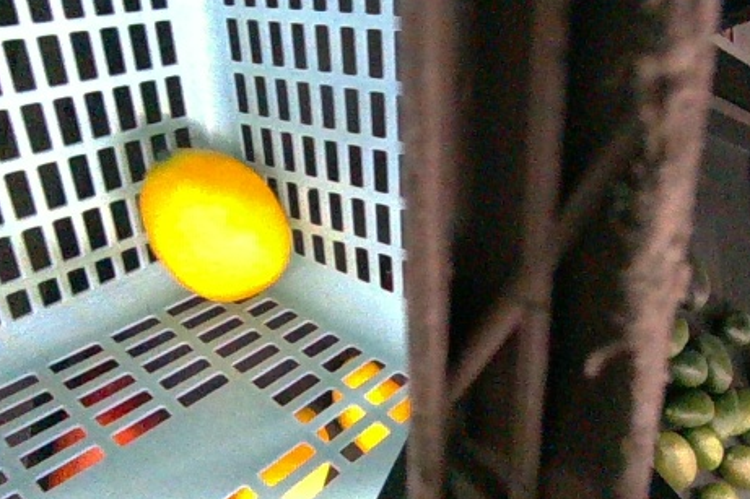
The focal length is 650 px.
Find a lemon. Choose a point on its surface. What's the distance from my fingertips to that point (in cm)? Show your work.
Where the fingertips would meet: at (490, 365), depth ~ 10.2 cm
Lemon: at (215, 223), depth ~ 28.4 cm
Ahead = object depth - fingertip depth = 28.4 - 10.2 = 18.2 cm
Right of the fingertips ~ -10.5 cm
Down from the fingertips ~ -2.4 cm
Total distance = sqrt(ahead**2 + right**2 + down**2) = sqrt(18.2**2 + (-10.5)**2 + (-2.4)**2) = 21.1 cm
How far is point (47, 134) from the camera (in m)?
0.27
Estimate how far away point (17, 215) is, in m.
0.27
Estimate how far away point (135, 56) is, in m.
0.29
